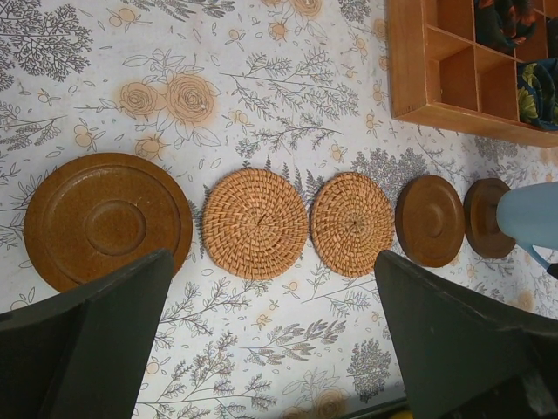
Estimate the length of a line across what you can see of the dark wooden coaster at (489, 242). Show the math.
Real size ≈ 10.5 cm
Edges: (484, 179), (492, 258)
Apparent size = √((492 − 484)² + (258 − 179)²) = 79 px
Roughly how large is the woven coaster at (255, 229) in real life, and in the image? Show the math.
Real size ≈ 9.5 cm
Edges: (255, 169), (255, 278)
Apparent size = 278 − 169 = 109 px
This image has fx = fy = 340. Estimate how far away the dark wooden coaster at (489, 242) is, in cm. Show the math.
Depth = focal length × real size ÷ apparent size = 340 × 10.5 ÷ 79 = 45.2 cm
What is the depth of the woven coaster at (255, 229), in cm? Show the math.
Depth = focal length × real size ÷ apparent size = 340 × 9.5 ÷ 109 = 29.6 cm
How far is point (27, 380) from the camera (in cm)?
6.5
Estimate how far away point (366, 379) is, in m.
0.35
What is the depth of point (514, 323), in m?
0.07
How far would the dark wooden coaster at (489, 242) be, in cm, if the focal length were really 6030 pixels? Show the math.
Depth = focal length × real size ÷ apparent size = 6030 × 10.5 ÷ 79 = 801.5 cm
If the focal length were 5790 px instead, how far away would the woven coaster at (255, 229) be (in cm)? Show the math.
Depth = focal length × real size ÷ apparent size = 5790 × 9.5 ÷ 109 = 504.6 cm
